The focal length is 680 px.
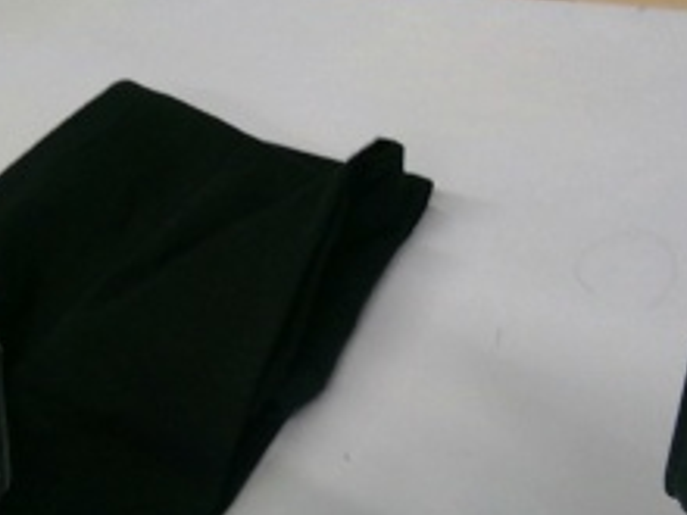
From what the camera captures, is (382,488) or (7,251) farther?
(7,251)

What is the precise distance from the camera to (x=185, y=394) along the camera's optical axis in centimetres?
21.1

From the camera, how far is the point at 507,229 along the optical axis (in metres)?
0.247

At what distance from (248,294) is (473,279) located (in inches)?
2.99

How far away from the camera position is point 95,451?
205mm

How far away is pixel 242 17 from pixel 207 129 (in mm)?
131

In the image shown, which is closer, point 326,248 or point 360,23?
point 326,248

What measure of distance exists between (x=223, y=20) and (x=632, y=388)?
0.962ft

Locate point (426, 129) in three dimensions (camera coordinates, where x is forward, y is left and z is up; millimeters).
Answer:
(291, -33, 53)

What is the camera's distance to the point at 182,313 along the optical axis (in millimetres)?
222

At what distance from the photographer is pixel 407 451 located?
19.7 centimetres

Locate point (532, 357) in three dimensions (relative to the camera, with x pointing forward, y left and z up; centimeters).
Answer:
(21.1, -5.6, -3.1)

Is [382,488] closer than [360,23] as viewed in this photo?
Yes

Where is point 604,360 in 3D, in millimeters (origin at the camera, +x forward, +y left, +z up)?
(207, -76, -31)

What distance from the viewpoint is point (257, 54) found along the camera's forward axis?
0.354 metres

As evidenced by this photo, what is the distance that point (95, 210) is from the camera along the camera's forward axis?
0.870ft

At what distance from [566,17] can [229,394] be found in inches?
9.19

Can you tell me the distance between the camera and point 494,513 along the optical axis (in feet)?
0.595

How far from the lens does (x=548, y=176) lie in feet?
0.856

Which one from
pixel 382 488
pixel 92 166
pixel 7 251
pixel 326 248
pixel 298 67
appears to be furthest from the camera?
pixel 298 67

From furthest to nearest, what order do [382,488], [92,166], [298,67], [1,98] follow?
[1,98]
[298,67]
[92,166]
[382,488]

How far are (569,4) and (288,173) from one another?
6.50 inches

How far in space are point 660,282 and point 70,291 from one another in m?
0.200
